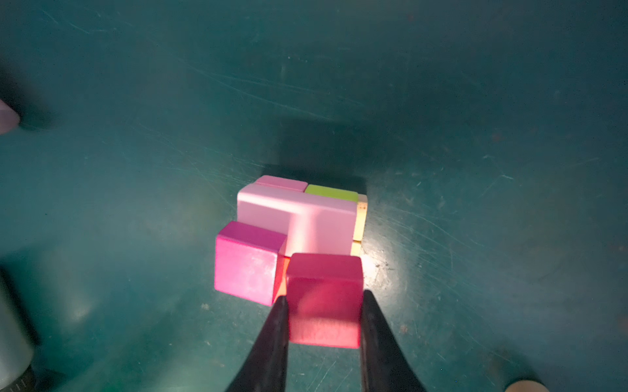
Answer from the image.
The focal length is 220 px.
Is the width of the magenta square block near (248, 261) above 10 millimetres? -> Yes
I'd like to know the distance between the lime-green block near (331, 193) and the light pink block near (298, 217). Give it in millimeters. A rough figure will do. -> 26 millimetres
Give me the width of the red square block near (324, 298), please. Give it in millimeters. A rough figure will do. -> 28 millimetres
